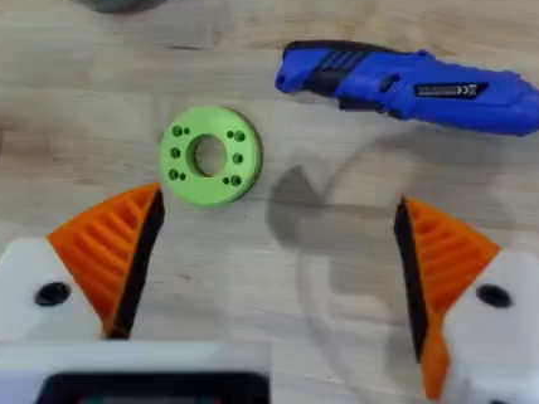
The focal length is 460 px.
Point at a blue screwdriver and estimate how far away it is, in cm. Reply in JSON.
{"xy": [403, 84], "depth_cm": 34.4}
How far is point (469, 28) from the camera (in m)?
0.373
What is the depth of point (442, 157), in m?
0.377
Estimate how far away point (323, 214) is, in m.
0.399
